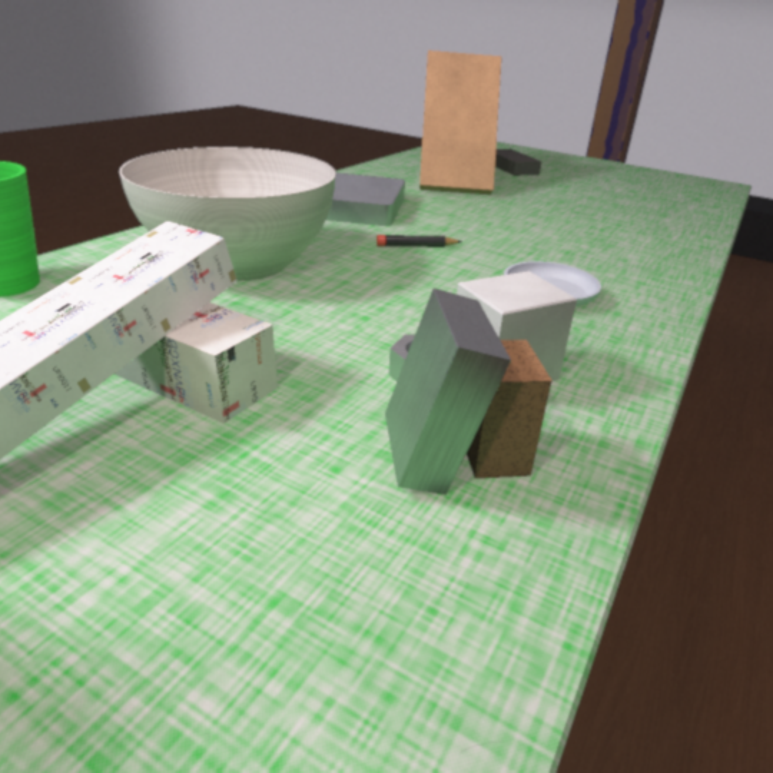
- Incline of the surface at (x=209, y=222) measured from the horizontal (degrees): 78
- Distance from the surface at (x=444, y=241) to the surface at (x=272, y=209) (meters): 0.21
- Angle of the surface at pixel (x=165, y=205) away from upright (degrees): 6
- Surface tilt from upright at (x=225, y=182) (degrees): 20
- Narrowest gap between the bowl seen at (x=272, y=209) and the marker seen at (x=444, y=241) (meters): 0.07
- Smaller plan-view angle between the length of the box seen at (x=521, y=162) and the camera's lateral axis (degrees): 68
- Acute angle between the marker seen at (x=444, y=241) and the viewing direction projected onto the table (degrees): 81
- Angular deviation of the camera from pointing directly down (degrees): 57
